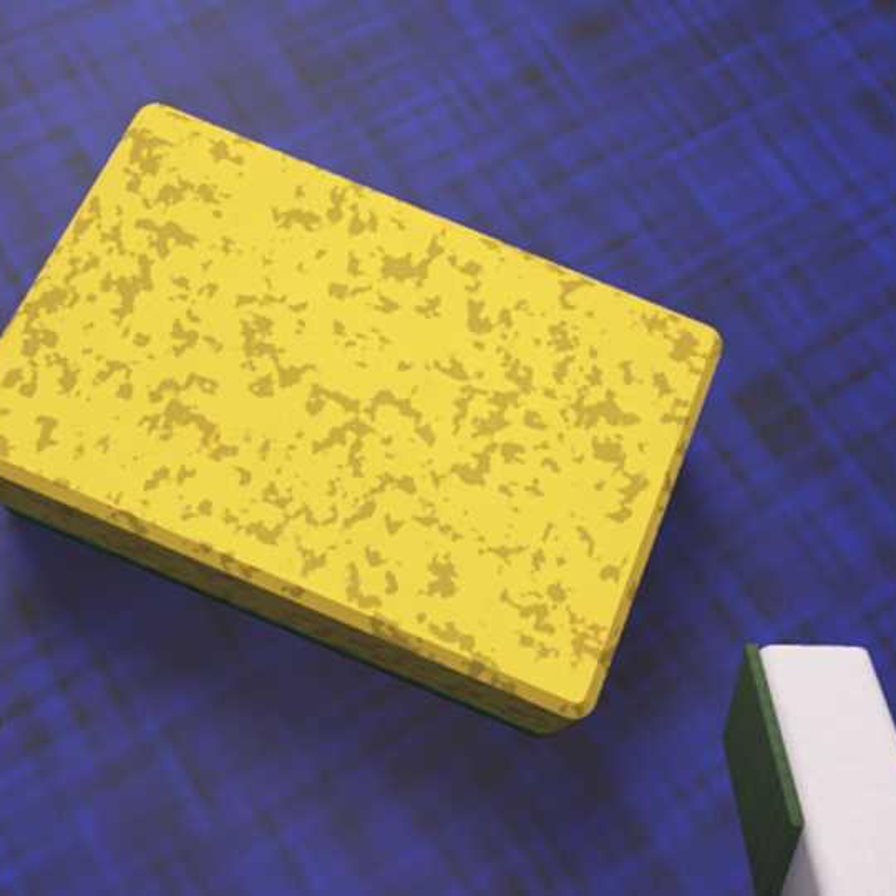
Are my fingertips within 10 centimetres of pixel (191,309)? Yes
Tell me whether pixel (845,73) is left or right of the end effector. Right
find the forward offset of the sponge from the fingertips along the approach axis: Approximately 5.2 centimetres
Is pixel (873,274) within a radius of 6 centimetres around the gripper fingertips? No
